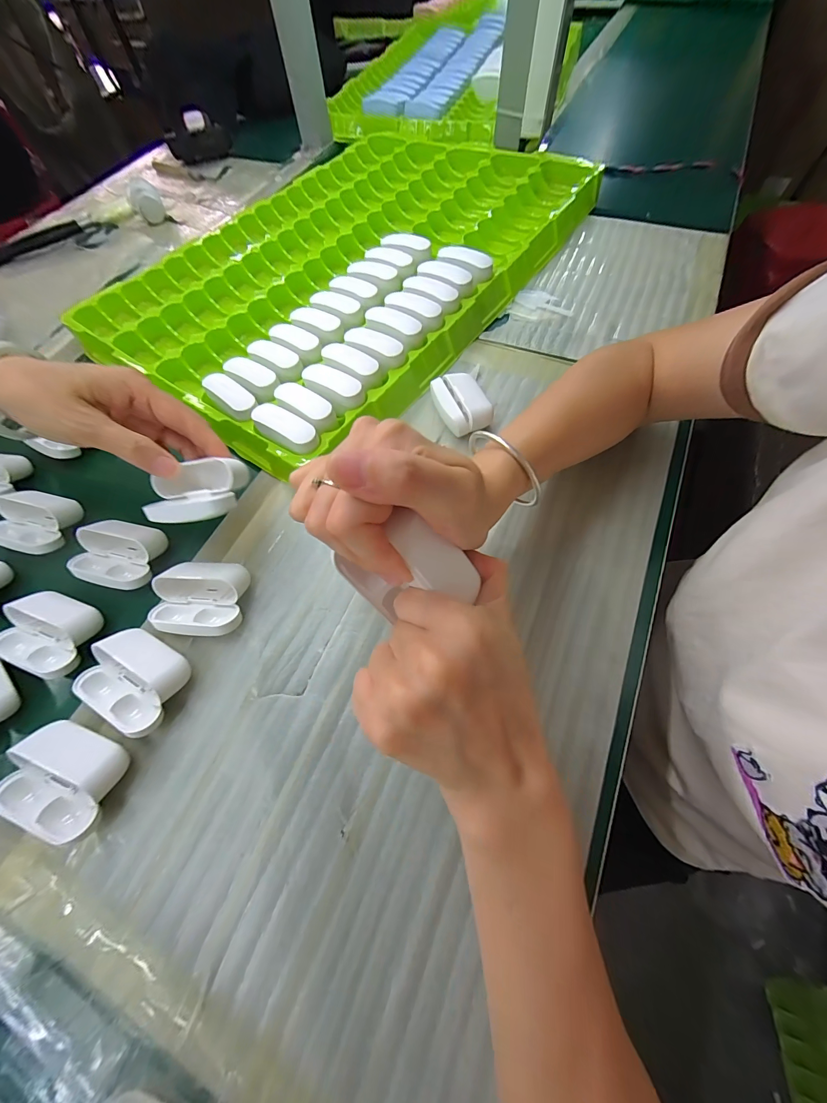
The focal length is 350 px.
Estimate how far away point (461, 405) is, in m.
0.316
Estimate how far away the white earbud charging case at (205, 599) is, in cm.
25.6
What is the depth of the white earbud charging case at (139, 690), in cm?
23.5
